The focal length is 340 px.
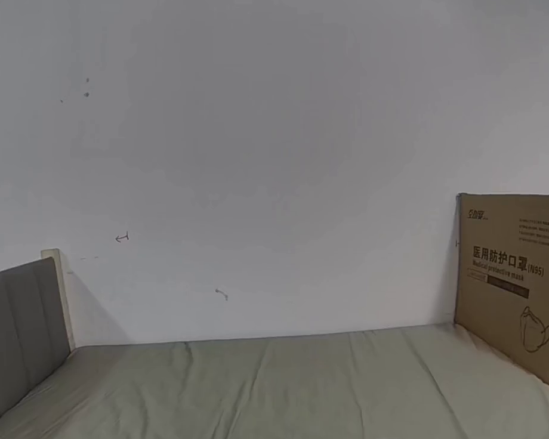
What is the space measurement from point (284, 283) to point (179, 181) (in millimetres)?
498

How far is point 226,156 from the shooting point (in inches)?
44.32

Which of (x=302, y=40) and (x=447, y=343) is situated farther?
(x=302, y=40)

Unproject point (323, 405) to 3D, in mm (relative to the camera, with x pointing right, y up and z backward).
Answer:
(127, -409, -690)

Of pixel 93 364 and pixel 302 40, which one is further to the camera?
pixel 302 40

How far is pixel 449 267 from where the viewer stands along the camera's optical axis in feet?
4.063

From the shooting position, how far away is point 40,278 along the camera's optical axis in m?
0.886

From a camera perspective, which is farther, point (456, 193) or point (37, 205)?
point (456, 193)

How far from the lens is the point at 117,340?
1085 millimetres

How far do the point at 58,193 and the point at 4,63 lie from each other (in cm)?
65.2

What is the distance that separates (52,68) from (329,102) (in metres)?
1.019

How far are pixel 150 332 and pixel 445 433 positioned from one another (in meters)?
0.980

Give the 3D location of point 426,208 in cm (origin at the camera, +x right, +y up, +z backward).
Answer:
(56.7, 6.1, -121.6)

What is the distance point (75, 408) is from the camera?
62.0 cm

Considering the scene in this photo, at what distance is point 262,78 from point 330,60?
0.843ft

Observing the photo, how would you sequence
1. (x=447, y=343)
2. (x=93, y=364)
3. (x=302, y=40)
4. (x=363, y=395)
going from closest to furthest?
1. (x=363, y=395)
2. (x=93, y=364)
3. (x=447, y=343)
4. (x=302, y=40)

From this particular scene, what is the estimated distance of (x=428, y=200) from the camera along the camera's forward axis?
47.91 inches

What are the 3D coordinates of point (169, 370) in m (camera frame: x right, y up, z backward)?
(-0.291, -0.427, -0.861)

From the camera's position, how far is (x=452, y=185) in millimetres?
1228

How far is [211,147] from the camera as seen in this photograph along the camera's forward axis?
1119 millimetres

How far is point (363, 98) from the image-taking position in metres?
1.176

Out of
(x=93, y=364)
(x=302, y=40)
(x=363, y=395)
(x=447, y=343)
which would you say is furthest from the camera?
(x=302, y=40)

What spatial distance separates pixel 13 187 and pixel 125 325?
69.9cm
